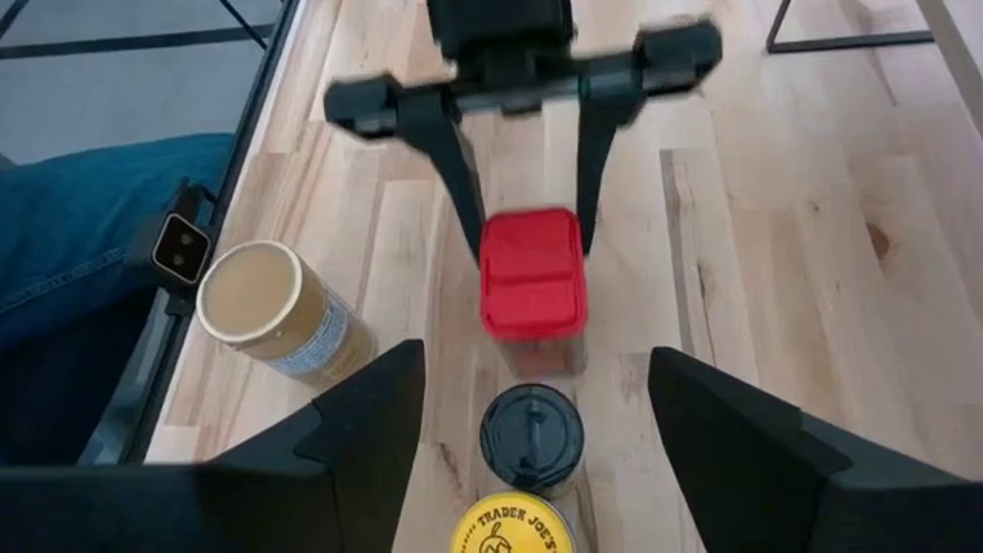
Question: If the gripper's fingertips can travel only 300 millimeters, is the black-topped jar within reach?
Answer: yes

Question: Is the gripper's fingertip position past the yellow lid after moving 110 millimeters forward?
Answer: yes

